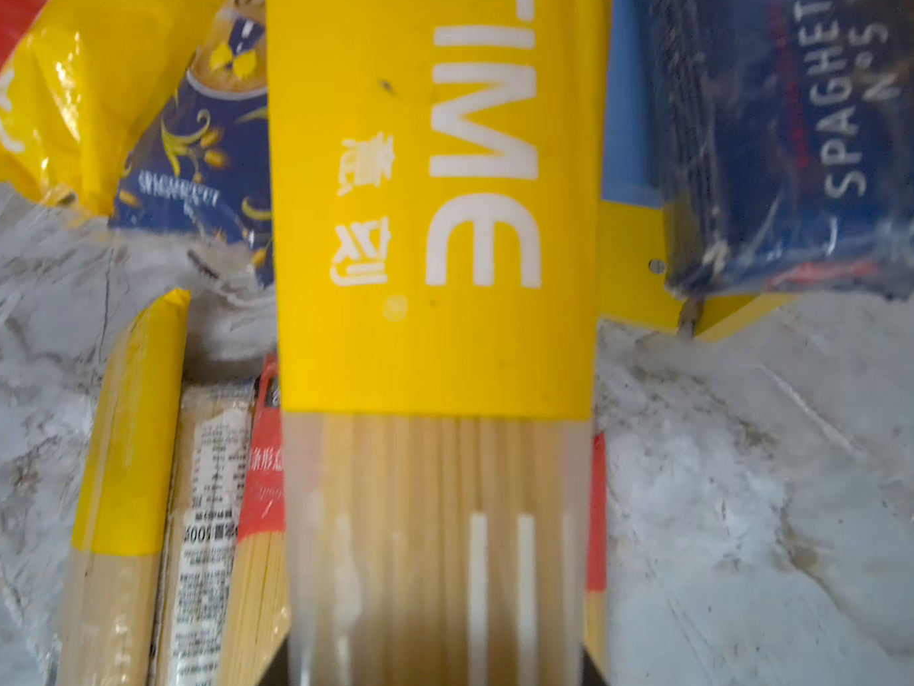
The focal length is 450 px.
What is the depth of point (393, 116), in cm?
6.4
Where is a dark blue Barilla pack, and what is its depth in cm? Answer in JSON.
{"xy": [820, 181], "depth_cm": 11.2}
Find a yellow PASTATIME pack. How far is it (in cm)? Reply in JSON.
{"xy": [438, 28], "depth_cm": 6.6}
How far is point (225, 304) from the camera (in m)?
0.34
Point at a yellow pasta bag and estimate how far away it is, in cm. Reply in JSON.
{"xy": [96, 64], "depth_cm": 16.8}
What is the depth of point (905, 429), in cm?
25.2
